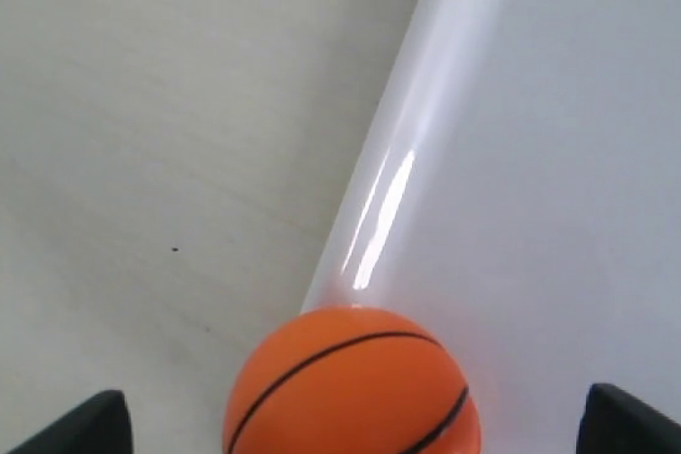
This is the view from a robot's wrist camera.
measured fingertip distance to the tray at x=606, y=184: 8.9 centimeters
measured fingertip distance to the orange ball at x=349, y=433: 0.4 centimeters
